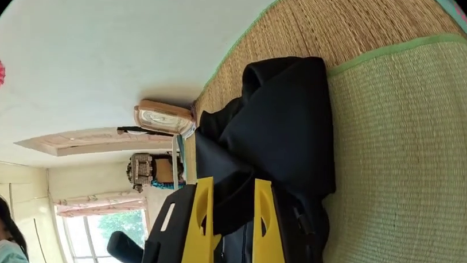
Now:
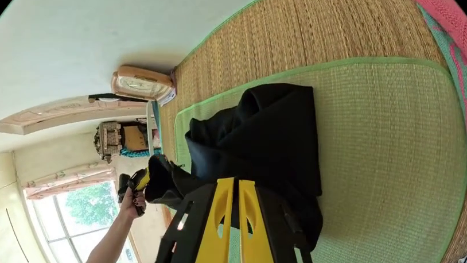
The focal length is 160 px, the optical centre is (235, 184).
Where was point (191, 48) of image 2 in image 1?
[206, 80]
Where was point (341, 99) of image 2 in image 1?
[363, 108]
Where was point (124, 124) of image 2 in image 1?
[155, 157]
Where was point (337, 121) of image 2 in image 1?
[362, 138]
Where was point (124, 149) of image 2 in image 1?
[155, 181]
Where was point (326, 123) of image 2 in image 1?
[349, 142]
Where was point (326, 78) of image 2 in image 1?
[341, 85]
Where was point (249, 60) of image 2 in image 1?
hidden
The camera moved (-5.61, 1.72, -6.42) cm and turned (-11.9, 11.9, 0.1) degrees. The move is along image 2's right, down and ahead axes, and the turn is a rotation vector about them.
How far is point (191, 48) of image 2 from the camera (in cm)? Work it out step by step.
In image 1: (206, 80)
Lens distortion: too large to triangulate
Depth ≈ 55.6 cm
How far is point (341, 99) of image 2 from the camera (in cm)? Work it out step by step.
In image 1: (363, 108)
Lens distortion: too large to triangulate
Depth ≈ 24.2 cm
